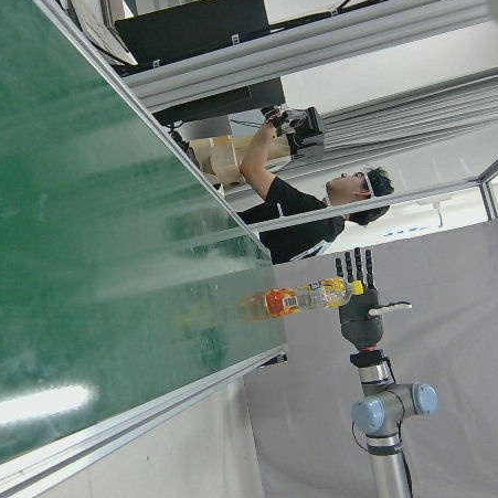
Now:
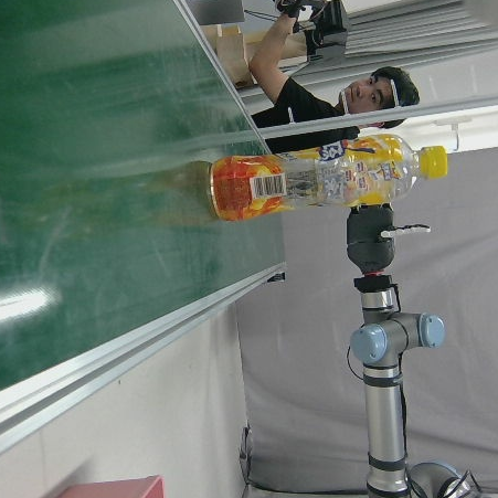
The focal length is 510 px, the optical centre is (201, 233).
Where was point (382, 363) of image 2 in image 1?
[382, 432]
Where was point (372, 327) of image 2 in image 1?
[369, 398]
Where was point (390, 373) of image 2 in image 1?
[391, 441]
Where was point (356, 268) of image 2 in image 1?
[351, 346]
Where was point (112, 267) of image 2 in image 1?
[159, 347]
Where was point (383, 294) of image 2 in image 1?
[378, 367]
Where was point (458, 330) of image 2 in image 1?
[456, 398]
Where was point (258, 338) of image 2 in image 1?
[269, 420]
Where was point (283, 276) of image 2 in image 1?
[285, 357]
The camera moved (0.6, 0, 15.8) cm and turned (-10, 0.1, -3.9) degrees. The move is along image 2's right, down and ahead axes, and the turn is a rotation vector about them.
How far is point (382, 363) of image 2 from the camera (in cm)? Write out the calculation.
Same point in image 1: (382, 432)
Lens distortion: small
Without the rotation = (382, 432) rotated by (10, -0.1, 3.9) degrees = (361, 346)
Disparity in x = 361 - 382 = -21 px
Pixels from centre = 361 - 201 = 160 px
Depth = (focal length × move right - pixels from centre × move ahead) / disparity = (510 × 0.6 - 160 × 15.8) / (-21) = (306 - 2528) / (-21) = -2222 / (-21) = 105.8 cm
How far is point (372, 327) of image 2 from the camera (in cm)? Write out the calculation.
Same point in image 1: (369, 398)
Lens distortion: small
Without the rotation = (369, 398) rotated by (10, -0.1, 3.9) degrees = (353, 314)
Disparity in x = 353 - 372 = -19 px
Pixels from centre = 353 - 201 = 152 px
Depth = (focal length × move right - pixels from centre × move ahead) / disparity = (510 × 0.6 - 152 × 15.8) / (-19) = (306 - 2401.6) / (-19) = -2095.6 / (-19) = 110.3 cm
